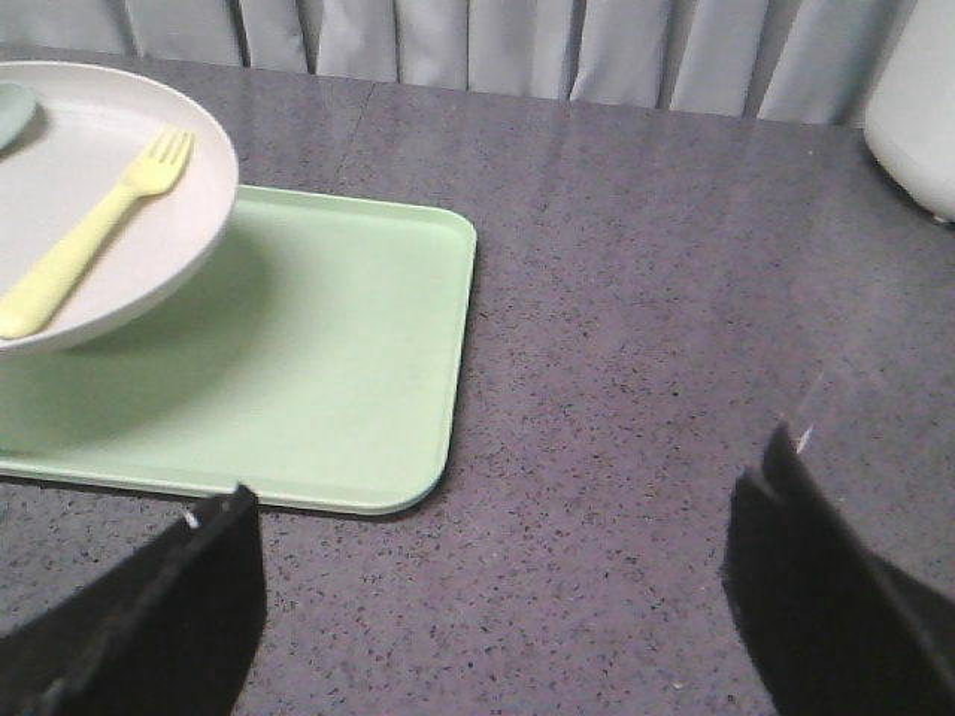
To line up on the pale blue-green spoon near (21,105), the camera view shows the gripper should go up.
The gap from the gripper tips to the light-green tray near (293,376) is around 302 mm.
In the pointing direction, the distance still to close between the jaws and the pale blue-green spoon near (21,105) is 342 mm.
The pale blue-green spoon near (21,105) lies to the gripper's left.
